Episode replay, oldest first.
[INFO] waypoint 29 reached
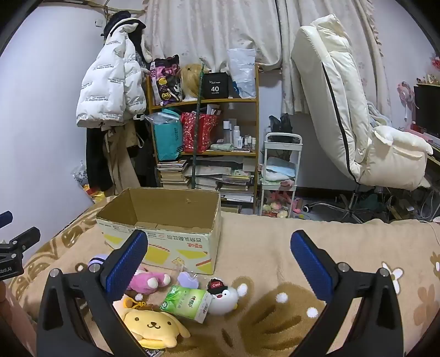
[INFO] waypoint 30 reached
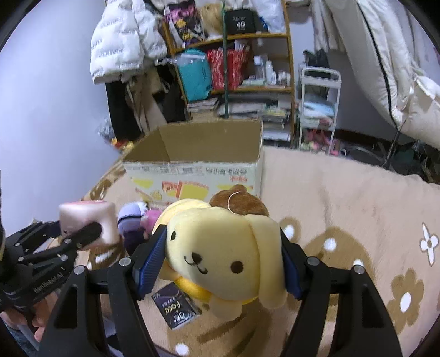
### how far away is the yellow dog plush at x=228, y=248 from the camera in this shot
8.3 centimetres

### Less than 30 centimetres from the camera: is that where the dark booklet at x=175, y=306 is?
Yes

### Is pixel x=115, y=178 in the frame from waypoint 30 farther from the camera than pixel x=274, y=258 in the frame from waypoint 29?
Yes

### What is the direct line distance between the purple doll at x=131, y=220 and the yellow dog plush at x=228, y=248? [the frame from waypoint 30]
25.0 centimetres

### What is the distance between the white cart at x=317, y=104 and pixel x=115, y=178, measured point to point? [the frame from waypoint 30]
95.1 centimetres

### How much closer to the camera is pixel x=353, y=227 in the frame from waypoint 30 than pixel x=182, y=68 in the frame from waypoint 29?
68.9 centimetres

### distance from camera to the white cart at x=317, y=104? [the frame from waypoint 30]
72.5 centimetres

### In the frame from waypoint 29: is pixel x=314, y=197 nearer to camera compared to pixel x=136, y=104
No

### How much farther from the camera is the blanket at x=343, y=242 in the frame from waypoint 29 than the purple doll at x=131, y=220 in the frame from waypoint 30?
6.1 centimetres

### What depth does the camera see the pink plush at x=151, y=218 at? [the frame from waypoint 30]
25.7 centimetres

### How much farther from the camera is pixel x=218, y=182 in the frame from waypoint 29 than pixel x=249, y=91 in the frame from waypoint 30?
23.1 centimetres

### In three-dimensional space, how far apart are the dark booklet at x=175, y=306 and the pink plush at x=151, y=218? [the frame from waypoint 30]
14.6 centimetres

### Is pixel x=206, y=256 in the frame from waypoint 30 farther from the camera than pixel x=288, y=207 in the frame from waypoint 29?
No

